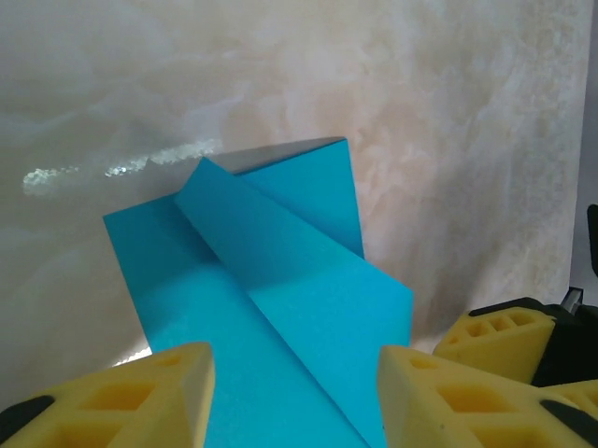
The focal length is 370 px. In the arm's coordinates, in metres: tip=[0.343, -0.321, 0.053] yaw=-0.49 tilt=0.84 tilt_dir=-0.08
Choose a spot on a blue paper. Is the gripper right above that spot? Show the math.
Blue paper: pixel (273, 249)
Spot straight below the gripper: (221, 323)
Offset right in the image ≈ 0.012 m
Offset up in the image ≈ 0.024 m
Image right, in the arm's axes = (cos(yaw), sin(yaw)) = (cos(-0.49), sin(-0.49)) = (0.882, -0.471)
Image up, in the arm's axes = (-sin(yaw), cos(yaw)) = (0.471, 0.882)
Move = offset right × image right + offset up × image up = 0.012 × (0.882, -0.471) + 0.024 × (0.471, 0.882) = (0.022, 0.016) m
New position = tip + move = (0.343, -0.321) + (0.022, 0.016) = (0.365, -0.305) m
Length of the move = √(0.022² + 0.016²) = 0.027 m
Lined up (within 0.02 m)? 0.027 ≥ 0.02, so no
